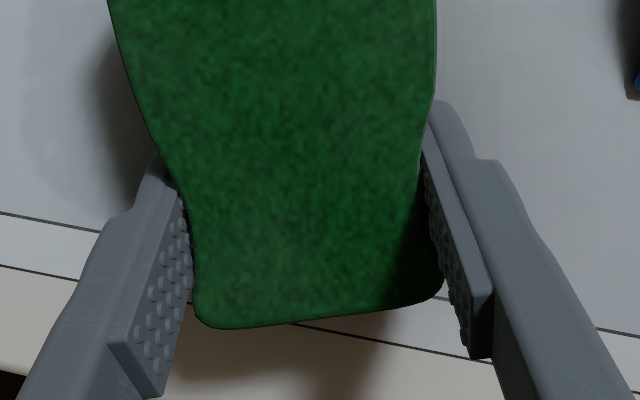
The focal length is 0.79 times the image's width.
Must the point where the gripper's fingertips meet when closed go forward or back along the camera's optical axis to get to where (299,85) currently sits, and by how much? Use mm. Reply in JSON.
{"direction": "back", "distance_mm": 34}

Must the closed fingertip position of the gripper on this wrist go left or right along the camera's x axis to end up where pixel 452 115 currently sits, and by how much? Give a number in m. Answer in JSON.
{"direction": "right", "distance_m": 0.032}

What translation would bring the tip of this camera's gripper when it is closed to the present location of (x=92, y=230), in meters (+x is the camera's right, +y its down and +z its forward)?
(-0.061, 0.027, 0.011)

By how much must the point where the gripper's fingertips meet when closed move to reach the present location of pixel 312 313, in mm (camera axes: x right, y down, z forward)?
(2, 42, -27)

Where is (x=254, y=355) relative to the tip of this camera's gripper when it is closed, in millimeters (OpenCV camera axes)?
(-15, 62, 9)

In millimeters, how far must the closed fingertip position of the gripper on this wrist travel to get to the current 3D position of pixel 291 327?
54

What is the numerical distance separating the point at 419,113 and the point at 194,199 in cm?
4.8

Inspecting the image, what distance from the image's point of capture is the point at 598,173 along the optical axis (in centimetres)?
13.1

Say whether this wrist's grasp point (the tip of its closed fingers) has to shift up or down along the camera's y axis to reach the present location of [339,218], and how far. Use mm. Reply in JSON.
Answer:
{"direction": "down", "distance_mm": 22}

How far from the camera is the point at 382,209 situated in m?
0.101

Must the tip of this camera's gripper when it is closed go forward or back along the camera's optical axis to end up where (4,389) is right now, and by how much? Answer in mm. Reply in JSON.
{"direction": "forward", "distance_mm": 494}

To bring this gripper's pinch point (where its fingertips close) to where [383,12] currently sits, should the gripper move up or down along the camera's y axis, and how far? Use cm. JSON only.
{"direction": "up", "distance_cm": 1.7}

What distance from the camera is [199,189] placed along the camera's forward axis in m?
0.103

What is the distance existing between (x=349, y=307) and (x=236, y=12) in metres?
0.063

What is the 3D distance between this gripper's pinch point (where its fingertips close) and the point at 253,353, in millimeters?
64

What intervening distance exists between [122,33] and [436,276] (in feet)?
0.258

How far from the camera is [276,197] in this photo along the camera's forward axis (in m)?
0.103

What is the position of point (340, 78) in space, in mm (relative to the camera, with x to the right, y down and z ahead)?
(4, -23, 98)

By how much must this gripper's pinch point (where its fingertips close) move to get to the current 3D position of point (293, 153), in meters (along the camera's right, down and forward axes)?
(-0.002, 0.009, -0.032)

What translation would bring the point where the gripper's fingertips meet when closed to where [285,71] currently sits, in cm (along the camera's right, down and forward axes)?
(-0.3, -0.7, -3.4)
